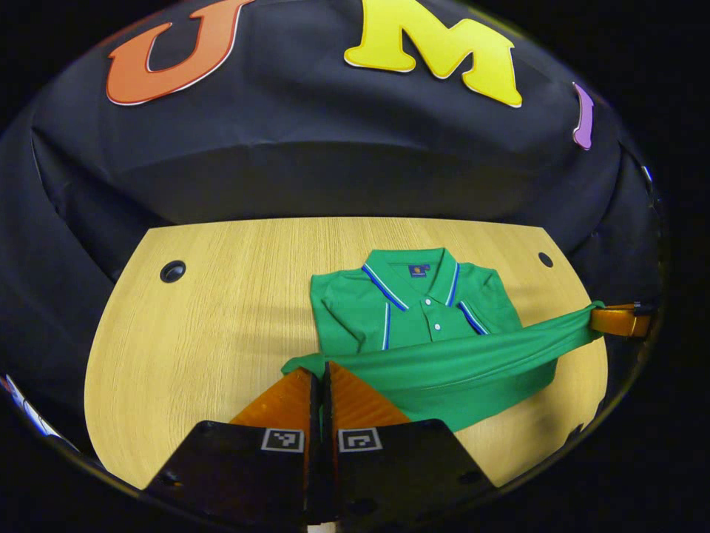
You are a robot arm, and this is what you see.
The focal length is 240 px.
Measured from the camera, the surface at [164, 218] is 37.4 cm away.
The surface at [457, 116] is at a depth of 29.9 cm.
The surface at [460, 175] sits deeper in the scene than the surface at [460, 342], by 14.8 cm.
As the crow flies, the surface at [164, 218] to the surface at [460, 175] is 61.8 cm.
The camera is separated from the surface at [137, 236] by 38.4 cm.
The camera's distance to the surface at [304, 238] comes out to 42.5 cm.
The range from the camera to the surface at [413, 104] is 28.3 cm.
